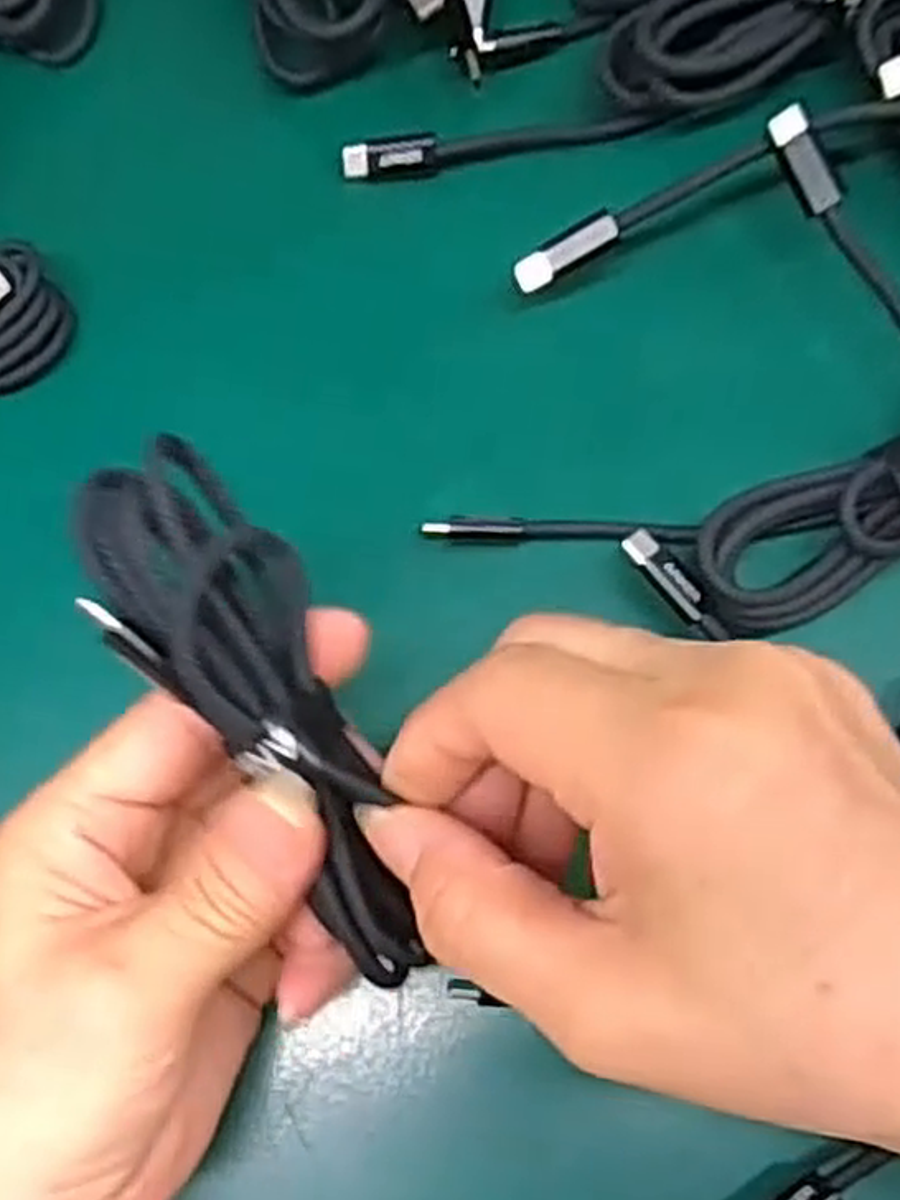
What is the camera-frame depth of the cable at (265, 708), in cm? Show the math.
Edge pixels: (78, 500), (430, 966)
True span across the view ≈ 11.0 cm
Span in pixels = √((430 - 78)² + (966 - 500)²) = 584 px
Focal length ≈ 1180 px
Depth = focal length · true span / span in pixels = 1180 · 11.0 / 584 = 22.2 cm
